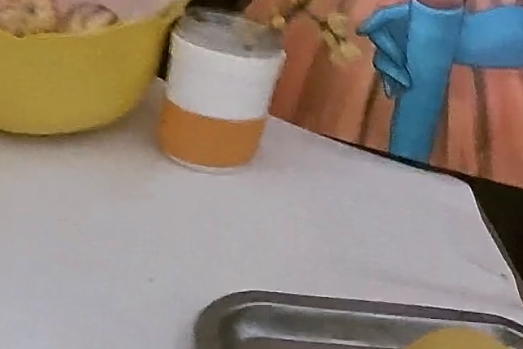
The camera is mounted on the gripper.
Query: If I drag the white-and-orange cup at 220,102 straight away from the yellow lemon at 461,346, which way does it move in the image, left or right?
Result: Left.
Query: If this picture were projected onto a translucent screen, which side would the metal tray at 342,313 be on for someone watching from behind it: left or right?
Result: Left.
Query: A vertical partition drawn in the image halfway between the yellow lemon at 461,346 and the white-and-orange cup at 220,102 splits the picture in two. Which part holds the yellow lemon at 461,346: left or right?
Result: Right.
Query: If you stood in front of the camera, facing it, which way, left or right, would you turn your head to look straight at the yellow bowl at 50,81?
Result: Right.
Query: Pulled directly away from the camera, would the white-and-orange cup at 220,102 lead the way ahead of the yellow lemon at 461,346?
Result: Yes.
